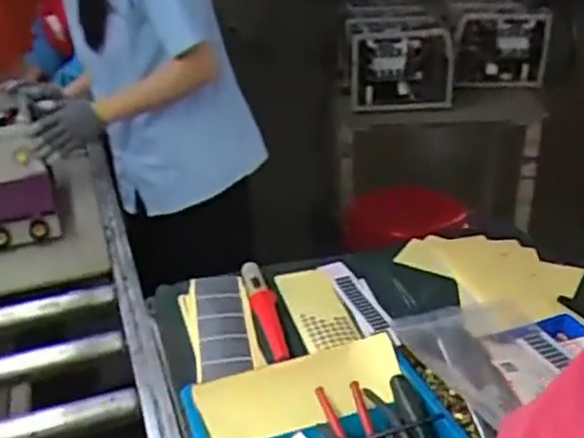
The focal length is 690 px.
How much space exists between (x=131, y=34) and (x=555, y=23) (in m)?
1.65

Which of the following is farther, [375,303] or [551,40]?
[551,40]

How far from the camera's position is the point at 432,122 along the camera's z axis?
2002 mm

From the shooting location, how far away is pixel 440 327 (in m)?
0.91

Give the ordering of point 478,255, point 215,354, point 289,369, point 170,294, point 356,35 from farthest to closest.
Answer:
point 356,35 → point 478,255 → point 170,294 → point 215,354 → point 289,369

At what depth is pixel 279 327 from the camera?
40.64 inches

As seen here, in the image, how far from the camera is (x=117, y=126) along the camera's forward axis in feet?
4.98

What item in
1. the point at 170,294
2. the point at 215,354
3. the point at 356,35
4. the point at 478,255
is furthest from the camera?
the point at 356,35

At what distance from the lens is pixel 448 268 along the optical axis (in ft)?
3.97

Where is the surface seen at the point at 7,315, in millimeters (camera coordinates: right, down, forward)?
(-505, 171, 1211)

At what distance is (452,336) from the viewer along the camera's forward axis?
0.92 meters

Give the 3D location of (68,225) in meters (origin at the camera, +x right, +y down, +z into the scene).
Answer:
(-0.444, 0.014, 1.357)

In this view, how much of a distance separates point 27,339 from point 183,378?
1.455ft

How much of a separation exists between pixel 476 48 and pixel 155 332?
5.090ft

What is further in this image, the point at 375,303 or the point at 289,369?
the point at 375,303

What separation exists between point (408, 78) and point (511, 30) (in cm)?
50.8

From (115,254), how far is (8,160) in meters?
0.26

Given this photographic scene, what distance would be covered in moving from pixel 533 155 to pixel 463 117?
26.1 centimetres

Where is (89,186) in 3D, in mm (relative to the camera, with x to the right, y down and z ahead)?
(-446, -72, 1506)

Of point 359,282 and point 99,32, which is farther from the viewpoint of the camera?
point 99,32

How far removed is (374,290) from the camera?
114.0 centimetres

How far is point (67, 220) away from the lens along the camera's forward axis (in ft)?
4.45

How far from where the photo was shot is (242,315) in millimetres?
1090
